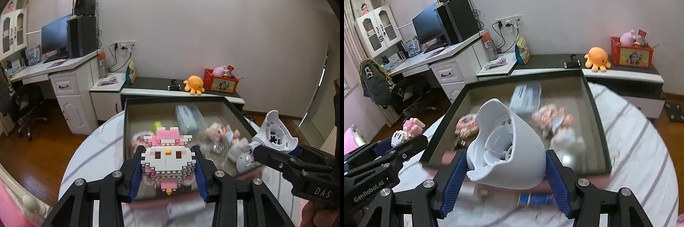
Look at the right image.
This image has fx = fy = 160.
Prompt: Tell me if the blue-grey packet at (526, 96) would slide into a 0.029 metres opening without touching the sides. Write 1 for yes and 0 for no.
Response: 0

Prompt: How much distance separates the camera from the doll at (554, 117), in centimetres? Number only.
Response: 23.9

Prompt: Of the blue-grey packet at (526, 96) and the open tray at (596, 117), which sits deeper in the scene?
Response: blue-grey packet

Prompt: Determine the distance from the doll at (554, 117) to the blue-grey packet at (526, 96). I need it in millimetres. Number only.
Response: 90

